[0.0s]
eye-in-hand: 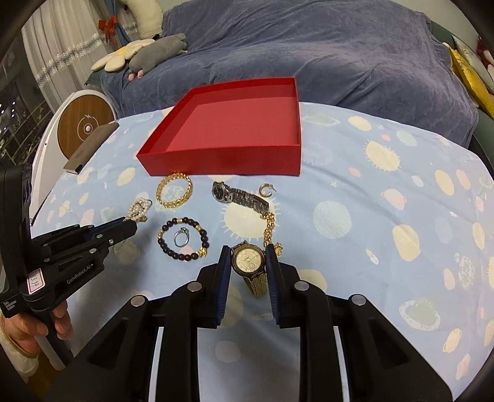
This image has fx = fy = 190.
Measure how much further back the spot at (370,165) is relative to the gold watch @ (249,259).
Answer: 4.6 inches
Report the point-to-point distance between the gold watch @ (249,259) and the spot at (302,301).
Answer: 1.9 inches
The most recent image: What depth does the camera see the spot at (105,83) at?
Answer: 32.3 inches
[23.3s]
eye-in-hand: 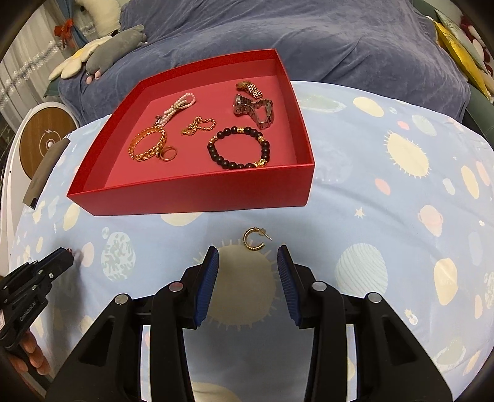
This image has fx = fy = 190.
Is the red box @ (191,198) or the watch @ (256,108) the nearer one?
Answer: the red box
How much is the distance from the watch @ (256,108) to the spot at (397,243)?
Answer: 8.3 inches
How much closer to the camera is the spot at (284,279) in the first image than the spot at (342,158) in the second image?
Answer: 3.0 inches
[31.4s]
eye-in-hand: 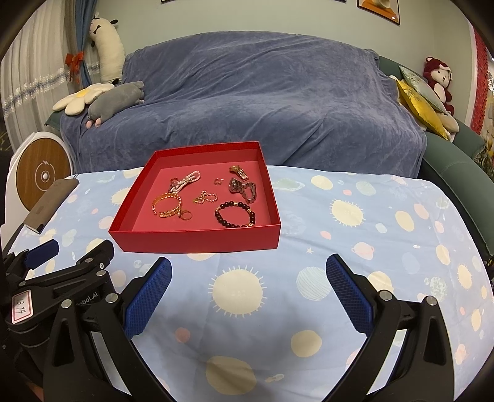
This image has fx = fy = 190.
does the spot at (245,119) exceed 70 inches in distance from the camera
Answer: no
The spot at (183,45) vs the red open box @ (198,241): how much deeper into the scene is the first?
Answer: 30.5 inches
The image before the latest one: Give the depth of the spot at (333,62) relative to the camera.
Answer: 18.7 inches
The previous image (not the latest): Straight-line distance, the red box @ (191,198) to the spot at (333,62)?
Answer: 26.4 inches
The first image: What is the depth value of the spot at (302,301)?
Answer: 2.7 inches
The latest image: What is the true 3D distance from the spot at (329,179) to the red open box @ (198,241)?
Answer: 11.7 inches
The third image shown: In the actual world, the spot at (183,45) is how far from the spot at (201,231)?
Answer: 58.5 inches
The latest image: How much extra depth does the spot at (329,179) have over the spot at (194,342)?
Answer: 8.7 inches
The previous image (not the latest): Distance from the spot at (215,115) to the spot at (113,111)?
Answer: 35.7 inches
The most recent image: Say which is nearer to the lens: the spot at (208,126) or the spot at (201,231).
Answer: the spot at (201,231)
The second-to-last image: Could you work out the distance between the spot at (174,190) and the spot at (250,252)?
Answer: 2.8 inches
